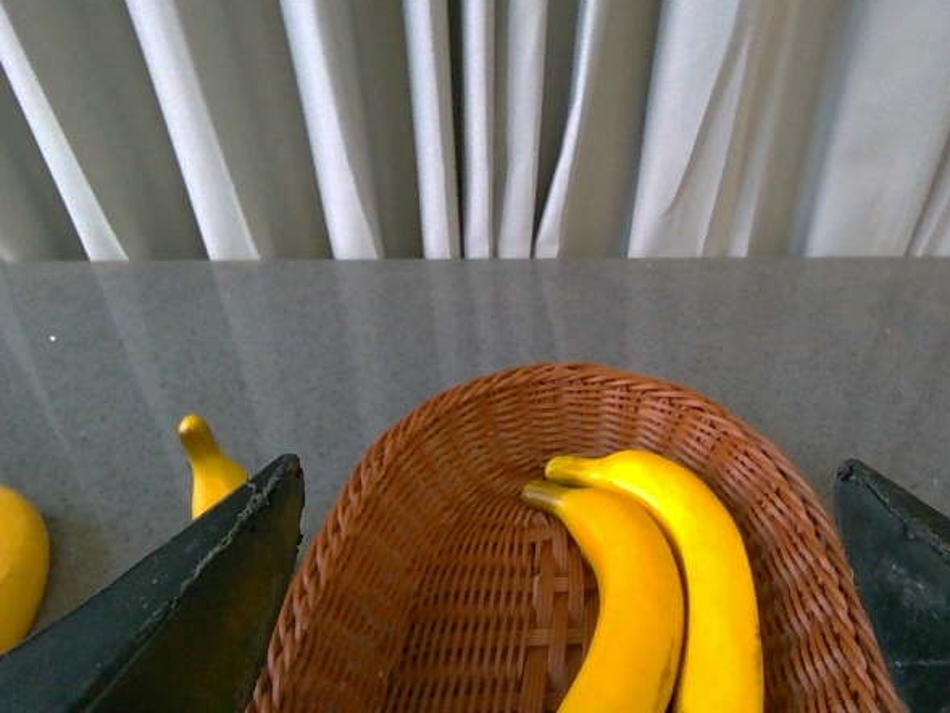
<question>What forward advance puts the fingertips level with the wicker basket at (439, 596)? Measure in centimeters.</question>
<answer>Approximately 14.4 centimeters.</answer>
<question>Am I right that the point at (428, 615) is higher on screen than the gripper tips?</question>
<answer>No.</answer>
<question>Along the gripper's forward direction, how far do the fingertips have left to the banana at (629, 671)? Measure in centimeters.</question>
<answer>That'd be 7.6 centimeters.</answer>
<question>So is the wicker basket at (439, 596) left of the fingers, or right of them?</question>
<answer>Easy: left.</answer>
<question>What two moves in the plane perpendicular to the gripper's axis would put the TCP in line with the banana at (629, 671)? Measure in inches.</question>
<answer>Move 1.5 inches right and 6.8 inches down.</answer>
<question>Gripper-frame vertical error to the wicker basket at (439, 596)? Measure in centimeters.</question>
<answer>Move 21.5 centimeters down.</answer>
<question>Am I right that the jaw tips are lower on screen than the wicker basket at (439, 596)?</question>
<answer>No.</answer>
